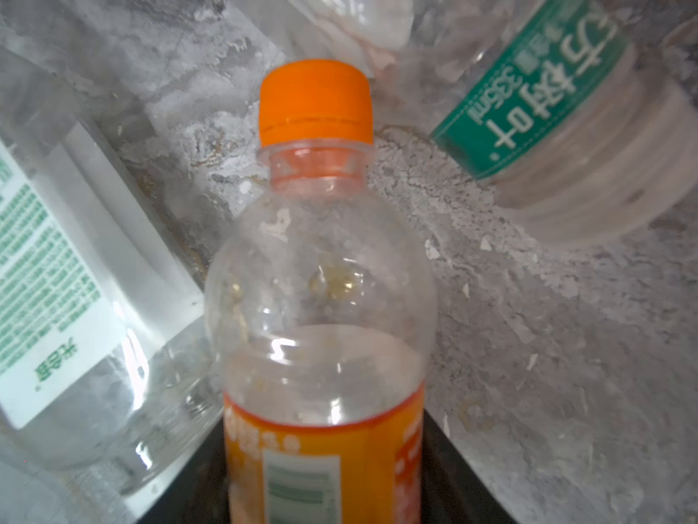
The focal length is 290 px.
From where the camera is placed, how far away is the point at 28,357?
8.1 centimetres

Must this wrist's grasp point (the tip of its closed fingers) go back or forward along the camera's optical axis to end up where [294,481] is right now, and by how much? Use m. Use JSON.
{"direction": "back", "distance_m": 0.036}

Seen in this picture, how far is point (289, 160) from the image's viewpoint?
70 mm

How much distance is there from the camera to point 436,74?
4.21 inches

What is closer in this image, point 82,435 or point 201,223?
point 82,435

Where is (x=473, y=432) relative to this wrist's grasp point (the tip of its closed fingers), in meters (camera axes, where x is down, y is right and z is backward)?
(0.014, 0.058, -0.026)

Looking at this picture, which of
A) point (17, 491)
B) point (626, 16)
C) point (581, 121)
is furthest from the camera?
point (17, 491)

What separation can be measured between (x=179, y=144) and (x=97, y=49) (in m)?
0.05

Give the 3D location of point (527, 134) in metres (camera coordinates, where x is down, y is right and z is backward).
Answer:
(-0.027, 0.039, -0.068)

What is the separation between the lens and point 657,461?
11.9 centimetres

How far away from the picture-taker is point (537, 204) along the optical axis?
0.254 ft

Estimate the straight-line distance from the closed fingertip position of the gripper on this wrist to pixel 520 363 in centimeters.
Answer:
7.8

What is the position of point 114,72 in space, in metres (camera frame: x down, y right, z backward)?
(-0.073, -0.096, -0.111)

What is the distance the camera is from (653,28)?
104mm

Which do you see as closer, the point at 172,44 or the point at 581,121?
the point at 581,121

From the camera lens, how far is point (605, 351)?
11.6 cm

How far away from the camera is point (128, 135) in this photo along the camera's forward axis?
0.11 meters

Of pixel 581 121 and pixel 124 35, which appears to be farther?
pixel 124 35

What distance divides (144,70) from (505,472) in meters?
0.21

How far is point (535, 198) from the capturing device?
77 mm

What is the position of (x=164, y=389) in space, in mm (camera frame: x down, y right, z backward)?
(35, -55, -83)

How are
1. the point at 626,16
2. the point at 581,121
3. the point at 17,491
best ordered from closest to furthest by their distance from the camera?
the point at 581,121
the point at 626,16
the point at 17,491

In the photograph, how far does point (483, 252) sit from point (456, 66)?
0.207 ft

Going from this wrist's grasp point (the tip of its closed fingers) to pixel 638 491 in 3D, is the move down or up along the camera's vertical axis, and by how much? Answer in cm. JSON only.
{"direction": "down", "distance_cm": 3.1}

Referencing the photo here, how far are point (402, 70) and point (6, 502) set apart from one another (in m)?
0.27

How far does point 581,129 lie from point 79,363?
0.454ft

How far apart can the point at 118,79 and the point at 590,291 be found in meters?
0.20
